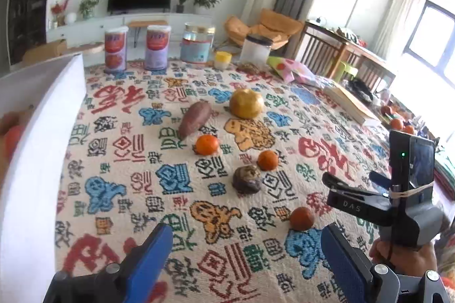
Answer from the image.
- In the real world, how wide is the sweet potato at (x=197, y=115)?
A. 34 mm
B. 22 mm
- A.
